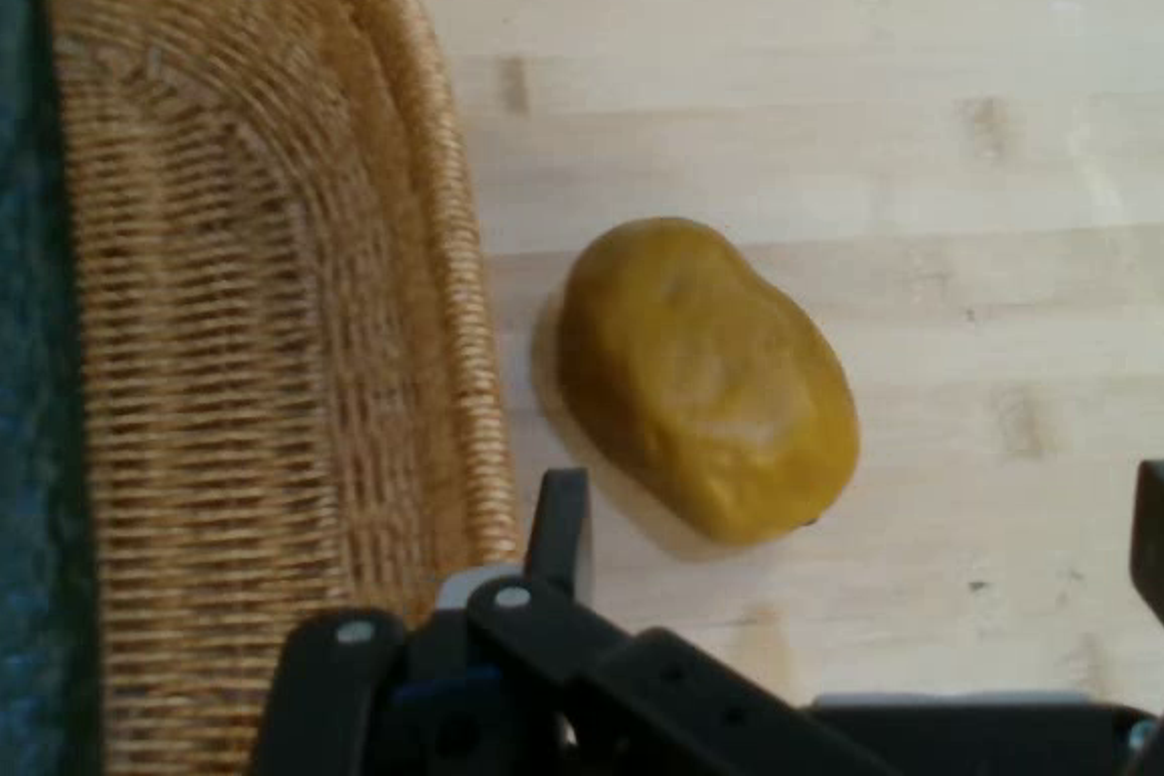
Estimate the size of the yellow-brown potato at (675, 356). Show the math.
Physical size ≈ 9.0 cm
Endpoints: (575, 264), (832, 499)
Size in the image = √((832 - 575)² + (499 - 264)²) = 348 px
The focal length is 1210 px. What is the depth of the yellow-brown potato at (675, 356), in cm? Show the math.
Distance = focal length × physical size / size in the image = 1210 × 9.0 / 348 = 31.3 cm
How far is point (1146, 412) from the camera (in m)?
0.353
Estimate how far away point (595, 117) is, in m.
0.384
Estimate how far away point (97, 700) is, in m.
0.288
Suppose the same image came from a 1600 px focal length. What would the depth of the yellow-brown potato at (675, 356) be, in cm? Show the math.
Distance = focal length × physical size / size in the image = 1600 × 9.0 / 348 = 41.4 cm
